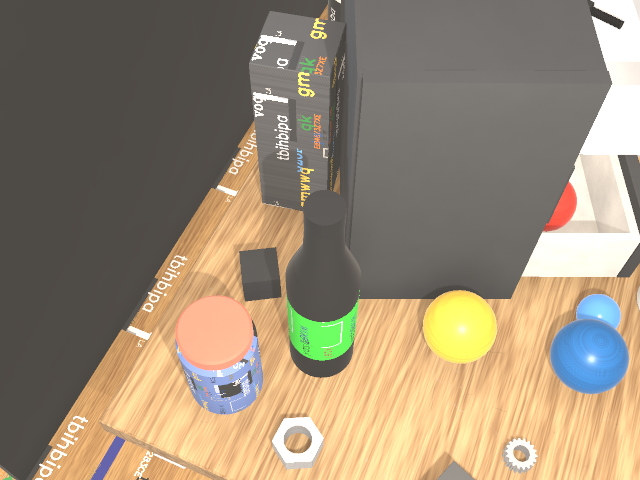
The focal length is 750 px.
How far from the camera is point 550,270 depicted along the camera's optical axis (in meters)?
0.73

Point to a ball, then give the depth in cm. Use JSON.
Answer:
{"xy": [589, 356], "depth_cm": 63.7}

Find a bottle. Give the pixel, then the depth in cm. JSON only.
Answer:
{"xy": [322, 289], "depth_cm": 56.2}

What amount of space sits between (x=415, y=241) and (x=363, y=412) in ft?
0.53

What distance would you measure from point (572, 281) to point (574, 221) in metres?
0.07

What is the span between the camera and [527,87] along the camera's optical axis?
489mm

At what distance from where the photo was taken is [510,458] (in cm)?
63.8

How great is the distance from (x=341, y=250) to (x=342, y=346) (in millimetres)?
133

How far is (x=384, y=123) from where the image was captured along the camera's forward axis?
1.701ft

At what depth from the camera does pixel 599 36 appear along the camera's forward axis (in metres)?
0.64

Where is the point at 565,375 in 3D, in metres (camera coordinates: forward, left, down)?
(0.653, -0.215, 0.119)

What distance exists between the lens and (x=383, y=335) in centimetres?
71.4

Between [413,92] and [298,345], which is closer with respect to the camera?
[413,92]

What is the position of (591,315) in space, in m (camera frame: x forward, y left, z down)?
(0.690, -0.251, 0.070)

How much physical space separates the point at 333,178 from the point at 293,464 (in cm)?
30.0

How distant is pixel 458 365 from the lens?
69.8 centimetres

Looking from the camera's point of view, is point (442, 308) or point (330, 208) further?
point (442, 308)

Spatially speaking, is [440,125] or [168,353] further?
[168,353]

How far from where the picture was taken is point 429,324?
2.193 ft
